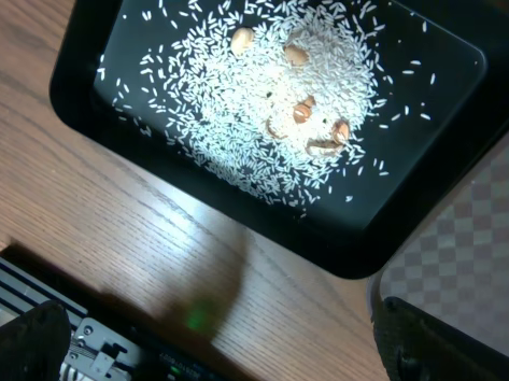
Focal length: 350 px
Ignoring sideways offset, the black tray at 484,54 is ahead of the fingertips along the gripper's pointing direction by 0.172 metres.
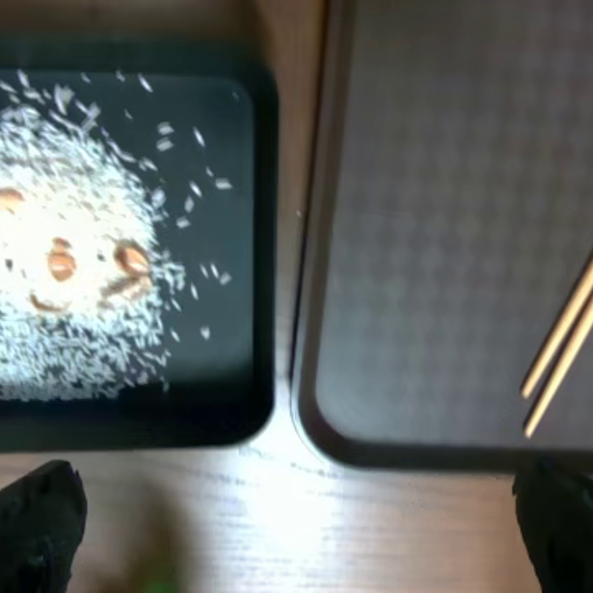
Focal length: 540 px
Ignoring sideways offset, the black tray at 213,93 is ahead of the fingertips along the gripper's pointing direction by 0.202 metres.
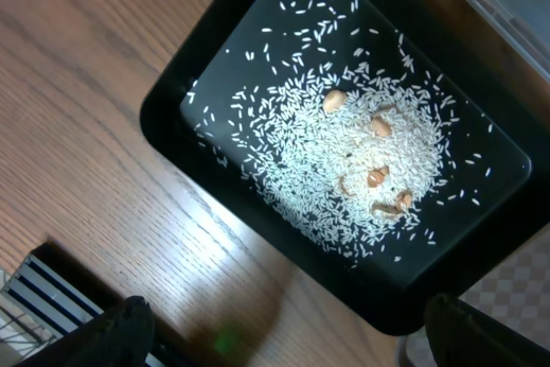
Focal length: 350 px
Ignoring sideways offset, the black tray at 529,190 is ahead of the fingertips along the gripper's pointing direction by 0.167 metres.
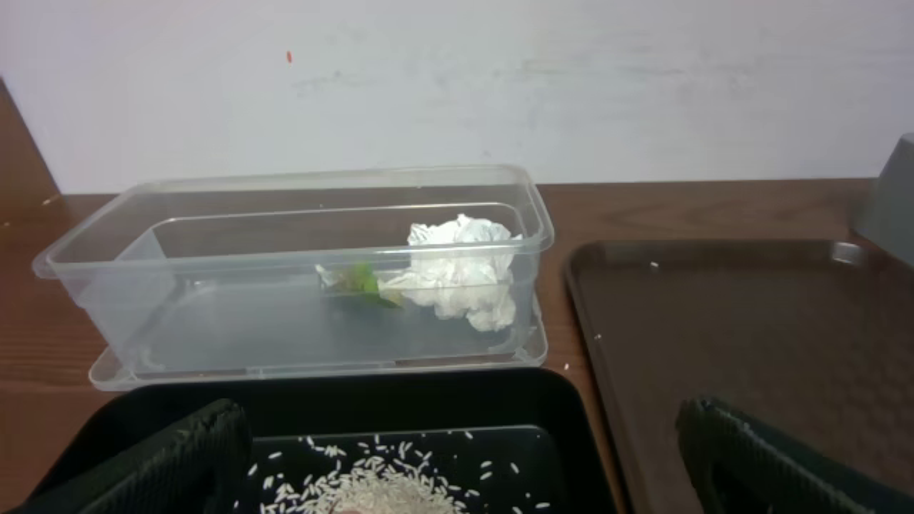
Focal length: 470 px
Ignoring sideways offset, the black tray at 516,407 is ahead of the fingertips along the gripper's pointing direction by 0.143 metres.
